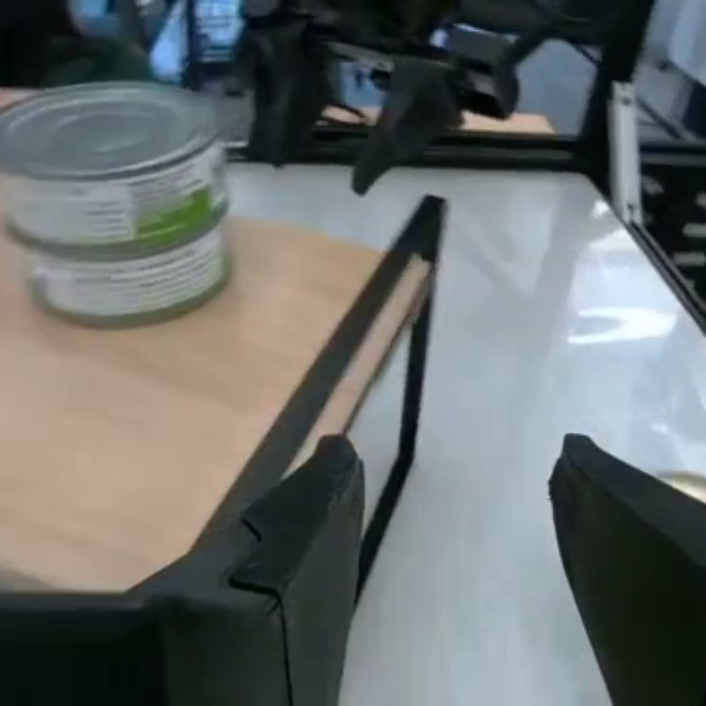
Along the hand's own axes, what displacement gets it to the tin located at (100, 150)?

Left by 4.6 inches; up by 1.9 inches; forward by 5.5 inches

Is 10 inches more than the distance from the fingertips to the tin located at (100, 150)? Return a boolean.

True

